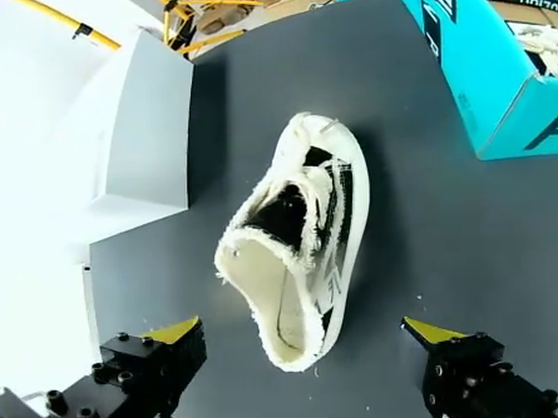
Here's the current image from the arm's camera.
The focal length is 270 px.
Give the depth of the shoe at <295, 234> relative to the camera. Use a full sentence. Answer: From where the picture was taken, the shoe at <295, 234> is about 18.8 centimeters away.
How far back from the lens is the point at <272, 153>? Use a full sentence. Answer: The z-distance from the camera to the point at <272, 153> is 32.8 centimeters.
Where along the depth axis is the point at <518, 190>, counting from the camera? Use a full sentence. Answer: Seen from the camera, the point at <518, 190> lies at a depth of 19.0 centimeters.
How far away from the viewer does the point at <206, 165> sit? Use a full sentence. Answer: The depth of the point at <206, 165> is 37.7 centimeters.
